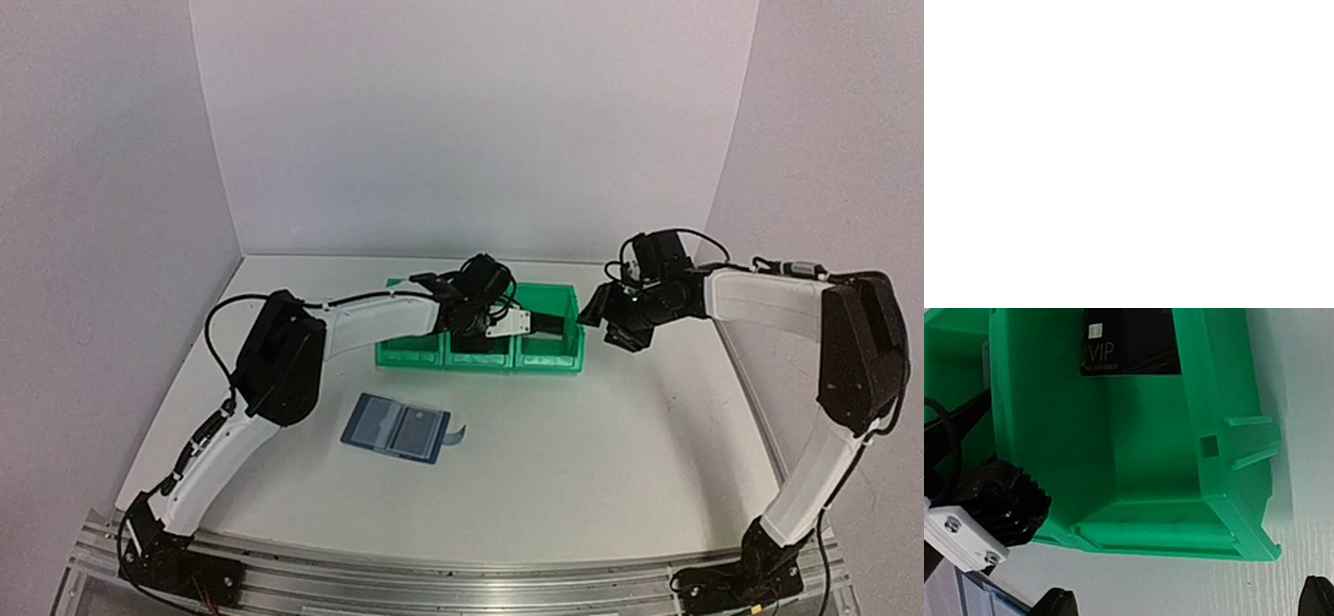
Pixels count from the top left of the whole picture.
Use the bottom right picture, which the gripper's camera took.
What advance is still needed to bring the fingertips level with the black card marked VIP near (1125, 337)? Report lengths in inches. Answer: Estimated 5.8 inches.
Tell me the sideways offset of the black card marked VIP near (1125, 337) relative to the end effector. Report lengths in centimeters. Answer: 2.8 centimeters to the left or so.
